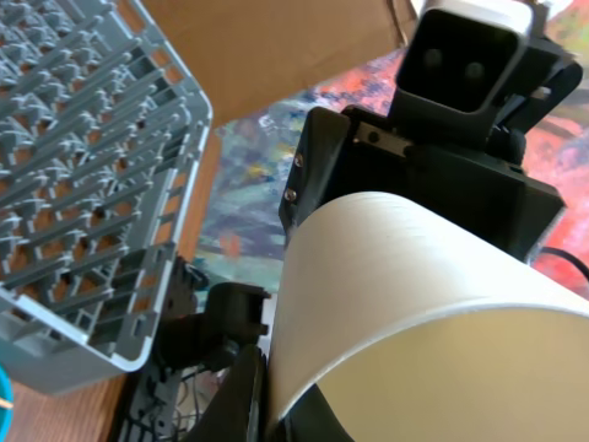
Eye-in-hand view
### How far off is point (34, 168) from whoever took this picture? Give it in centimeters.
41.2 cm

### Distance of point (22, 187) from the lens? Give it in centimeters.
37.6 cm

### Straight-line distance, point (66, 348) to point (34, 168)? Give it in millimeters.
211 mm

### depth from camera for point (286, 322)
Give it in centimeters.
8.1 cm

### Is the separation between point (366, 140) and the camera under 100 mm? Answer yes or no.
no

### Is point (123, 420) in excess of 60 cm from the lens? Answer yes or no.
no

